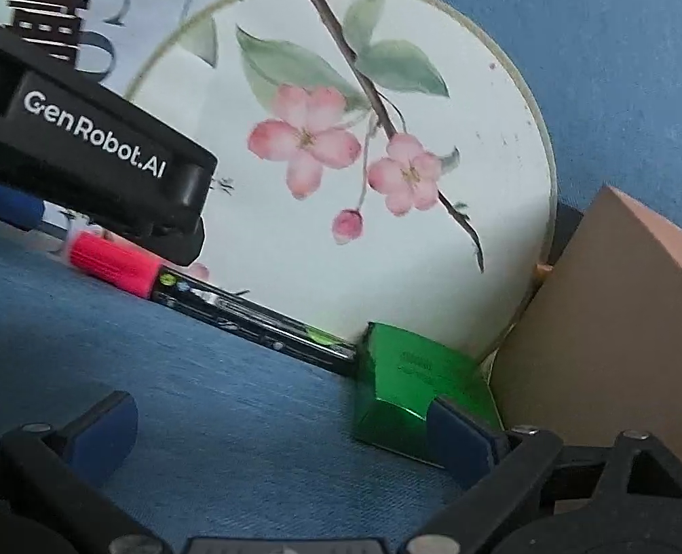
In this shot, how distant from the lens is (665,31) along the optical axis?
16.0 cm

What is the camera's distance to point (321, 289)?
18.6cm

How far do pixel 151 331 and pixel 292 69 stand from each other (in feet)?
0.355

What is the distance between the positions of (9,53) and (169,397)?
4.88 inches

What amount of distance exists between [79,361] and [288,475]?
0.266 feet

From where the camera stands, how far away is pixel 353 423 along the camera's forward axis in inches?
7.14

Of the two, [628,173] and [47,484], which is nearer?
[47,484]

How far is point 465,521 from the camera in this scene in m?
0.065

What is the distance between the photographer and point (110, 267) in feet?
0.603

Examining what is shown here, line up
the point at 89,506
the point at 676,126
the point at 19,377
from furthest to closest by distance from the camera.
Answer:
the point at 676,126, the point at 19,377, the point at 89,506

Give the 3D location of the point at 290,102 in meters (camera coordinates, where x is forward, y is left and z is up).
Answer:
(0.164, 0.016, 0.059)

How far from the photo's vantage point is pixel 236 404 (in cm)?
17.0

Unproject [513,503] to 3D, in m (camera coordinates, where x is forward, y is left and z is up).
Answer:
(0.068, -0.027, -0.034)

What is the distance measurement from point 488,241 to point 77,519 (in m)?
0.158

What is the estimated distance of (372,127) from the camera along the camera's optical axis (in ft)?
0.546

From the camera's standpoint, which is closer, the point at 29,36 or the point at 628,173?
the point at 29,36

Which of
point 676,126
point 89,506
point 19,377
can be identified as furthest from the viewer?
point 676,126

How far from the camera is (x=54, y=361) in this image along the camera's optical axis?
5.91 inches

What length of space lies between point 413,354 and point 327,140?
8.4 cm

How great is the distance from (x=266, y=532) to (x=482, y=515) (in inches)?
3.61

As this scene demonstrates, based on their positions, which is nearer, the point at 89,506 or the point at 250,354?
the point at 89,506

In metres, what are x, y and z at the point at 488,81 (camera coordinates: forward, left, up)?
(0.160, -0.052, 0.067)

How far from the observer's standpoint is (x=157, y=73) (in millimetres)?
160
